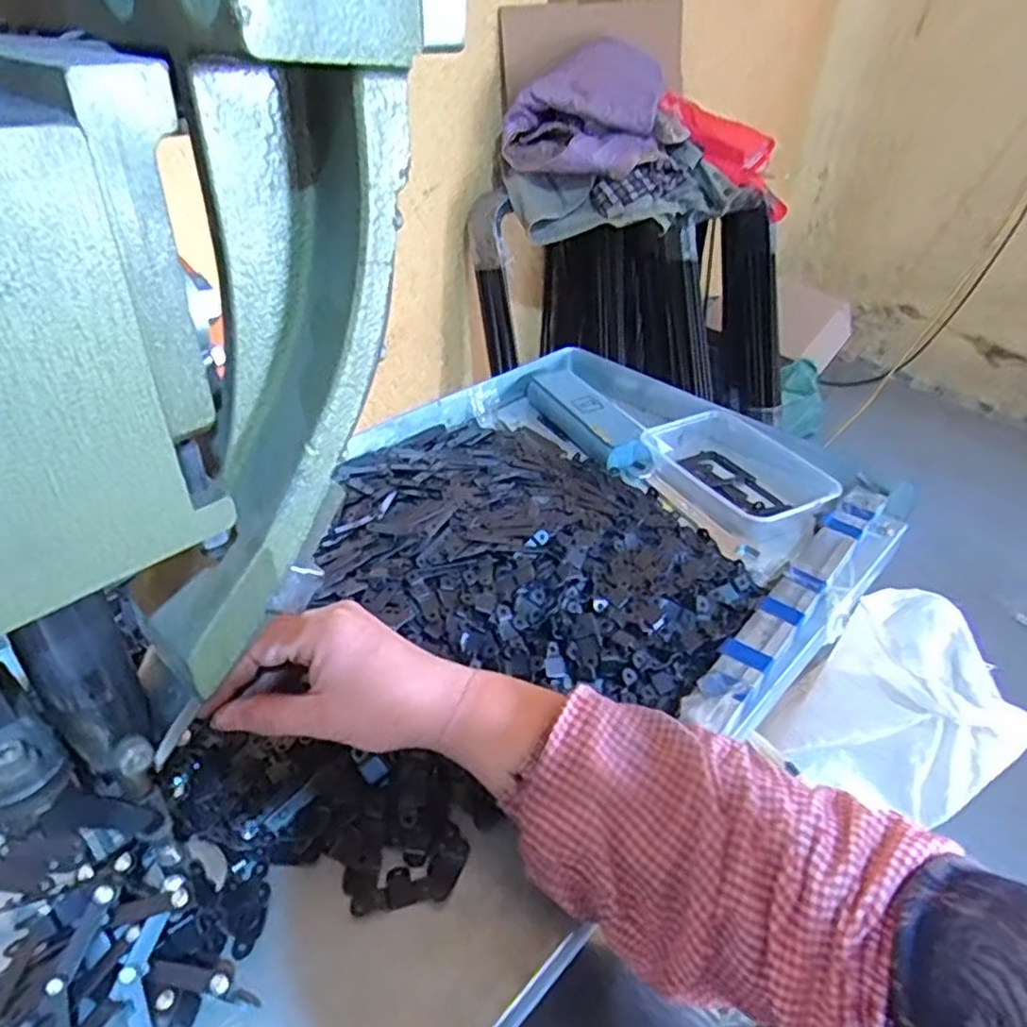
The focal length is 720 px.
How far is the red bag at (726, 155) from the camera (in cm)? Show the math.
Endpoints: (664, 95), (787, 210)
Real size ≈ 37.1 cm
Size in the image = √((787 − 664)² + (210 − 95)²) = 168 px
Depth = focal length × real size / size in the image = 720 × 37.1 / 168 = 159.0 cm
